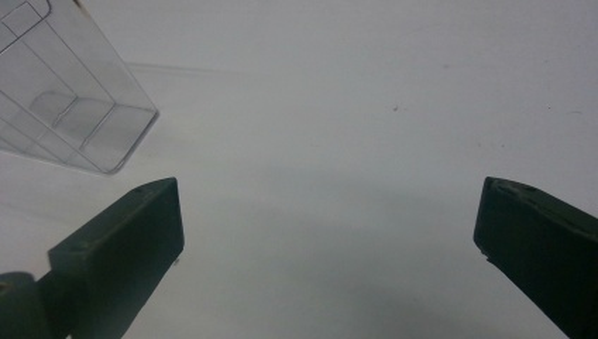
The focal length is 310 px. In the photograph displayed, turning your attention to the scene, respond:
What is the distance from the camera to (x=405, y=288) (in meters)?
0.135

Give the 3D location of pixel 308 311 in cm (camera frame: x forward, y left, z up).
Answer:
(13.6, -0.4, -6.3)

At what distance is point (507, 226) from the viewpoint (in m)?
0.079

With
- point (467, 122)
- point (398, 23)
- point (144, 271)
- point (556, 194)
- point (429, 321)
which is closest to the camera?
point (144, 271)

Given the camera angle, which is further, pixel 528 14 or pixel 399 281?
pixel 528 14

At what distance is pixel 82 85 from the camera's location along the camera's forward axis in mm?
166

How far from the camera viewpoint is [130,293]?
0.065 metres

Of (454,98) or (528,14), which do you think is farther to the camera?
(528,14)

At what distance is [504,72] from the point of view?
19.8 cm

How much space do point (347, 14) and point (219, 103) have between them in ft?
0.442

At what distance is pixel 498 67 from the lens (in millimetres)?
201

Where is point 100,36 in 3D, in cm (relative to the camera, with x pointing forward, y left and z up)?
(16.9, 11.0, 7.4)

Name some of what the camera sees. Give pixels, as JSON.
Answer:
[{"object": "tilted box", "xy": [69, 106]}]

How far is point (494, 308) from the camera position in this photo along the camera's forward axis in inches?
4.97

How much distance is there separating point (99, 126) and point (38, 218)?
0.237 ft

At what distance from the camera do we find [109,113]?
23.2 cm

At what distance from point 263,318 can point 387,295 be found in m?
0.056

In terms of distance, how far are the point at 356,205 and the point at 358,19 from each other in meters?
0.171
